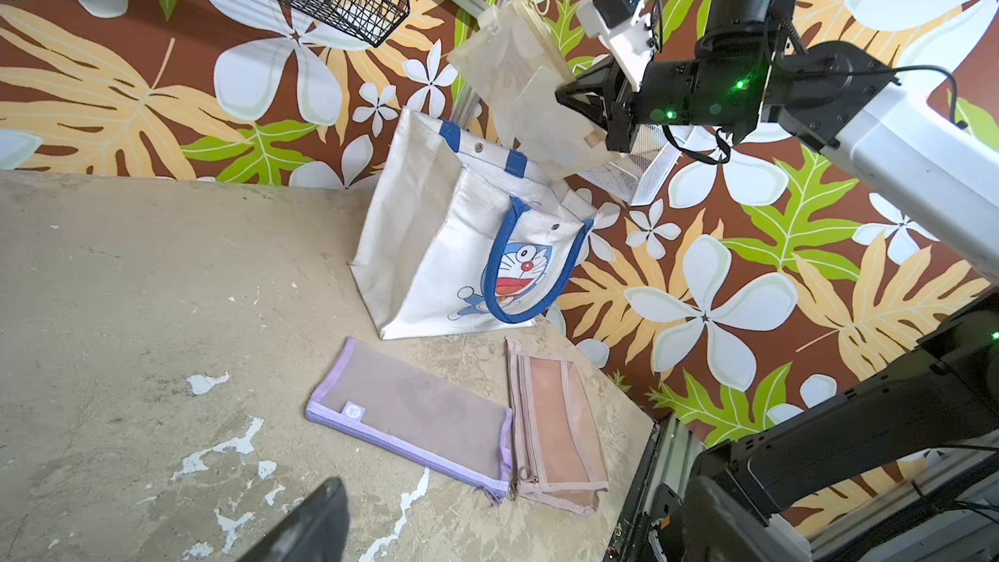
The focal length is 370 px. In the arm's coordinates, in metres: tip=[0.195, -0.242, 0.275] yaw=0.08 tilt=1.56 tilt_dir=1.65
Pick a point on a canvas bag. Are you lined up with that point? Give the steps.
Canvas bag: pixel (426, 251)
Spot straight below the gripper: below the picture
Offset right in the picture ≈ -0.057 m
Offset up in the picture ≈ 0.350 m
Picture right, in the arm's axes = (cos(yaw), sin(yaw)) = (cos(0.08), sin(0.08)) = (0.997, 0.080)
Picture up, in the arm's axes = (-sin(yaw), cos(yaw)) = (-0.080, 0.997)
Move = offset right × picture right + offset up × picture up = -0.057 × (0.997, 0.080) + 0.350 × (-0.080, 0.997) = (-0.085, 0.344) m
Goal = tip + move = (0.195, -0.242) + (-0.085, 0.344) = (0.110, 0.102) m
Distance to move = √((-0.085)² + 0.344²) = 0.354 m
Lined up (within 0.02 m)? 0.354 ≥ 0.02, so no
